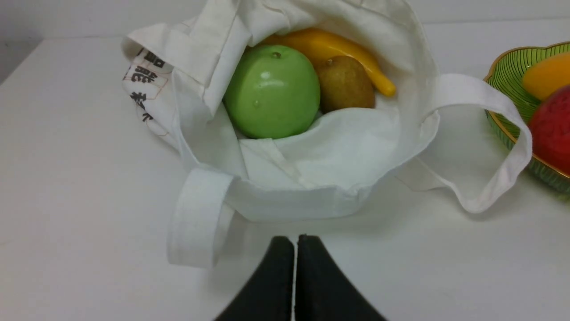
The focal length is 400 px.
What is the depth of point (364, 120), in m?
0.345
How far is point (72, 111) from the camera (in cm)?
42.0
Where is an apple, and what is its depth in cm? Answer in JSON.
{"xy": [272, 98], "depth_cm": 30.7}
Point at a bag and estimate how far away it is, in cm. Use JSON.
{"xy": [305, 176], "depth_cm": 31.8}
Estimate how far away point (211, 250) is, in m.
0.211
